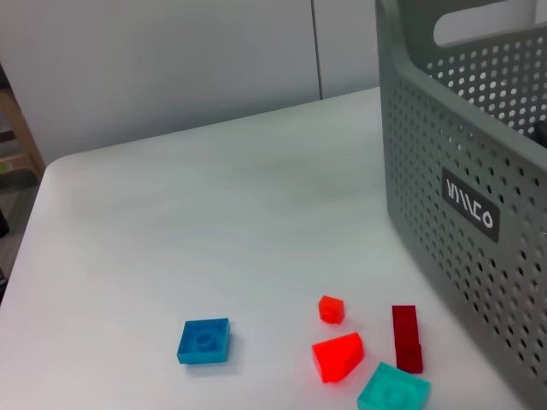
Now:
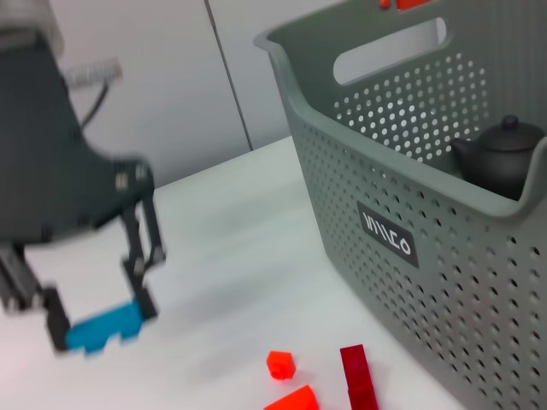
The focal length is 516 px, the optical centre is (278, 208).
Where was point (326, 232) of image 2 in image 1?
[395, 193]
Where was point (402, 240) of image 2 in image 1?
[486, 213]
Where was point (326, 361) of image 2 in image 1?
[375, 314]
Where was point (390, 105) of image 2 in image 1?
[482, 75]
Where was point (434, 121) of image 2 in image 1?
[523, 100]
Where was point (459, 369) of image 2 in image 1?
[513, 345]
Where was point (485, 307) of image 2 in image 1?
out of view
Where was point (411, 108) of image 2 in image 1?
[503, 81]
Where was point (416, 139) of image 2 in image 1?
[501, 115]
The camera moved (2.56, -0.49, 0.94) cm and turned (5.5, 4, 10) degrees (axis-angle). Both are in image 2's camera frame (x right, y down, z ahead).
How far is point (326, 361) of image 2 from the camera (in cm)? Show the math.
Same point in image 1: (375, 314)
Lens distortion: small
With the camera's turn undone = (375, 314) rotated by (-5.5, -4, -10) degrees = (361, 349)
Parallax in x = 361 − 326 = 35 px
Pixels from centre = 361 − 278 = 83 px
Depth = (focal length × move right − pixels from centre × move ahead) / parallax = (516 × 2.56 − 83 × 0.94) / 35 = (1320.96 − 78.02) / 35 = 1242.94 / 35 = 35.5 cm
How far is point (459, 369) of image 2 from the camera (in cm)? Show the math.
Same point in image 1: (513, 345)
Lens distortion: small
With the camera's turn undone = (513, 345) rotated by (-5.5, -4, -10) degrees = (501, 354)
Parallax in x = 501 − 459 = 42 px
Pixels from centre = 501 − 278 = 223 px
Depth = (focal length × move right − pixels from centre × move ahead) / parallax = (516 × 2.56 − 223 × 0.94) / 42 = (1320.96 − 209.62) / 42 = 1111.34 / 42 = 26.5 cm
